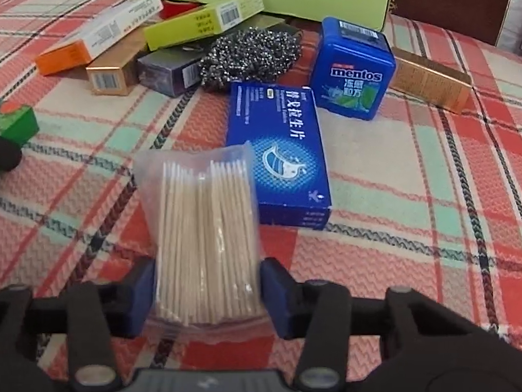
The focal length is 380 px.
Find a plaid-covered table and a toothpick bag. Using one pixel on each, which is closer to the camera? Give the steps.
Plaid-covered table: pixel (463, 225), depth ≈ 19.1 cm
Toothpick bag: pixel (206, 236), depth ≈ 14.4 cm
Depths: 14.4 < 19.1
Answer: toothpick bag
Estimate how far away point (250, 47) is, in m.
0.26
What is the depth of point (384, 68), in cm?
23.5
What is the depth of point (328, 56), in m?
0.24
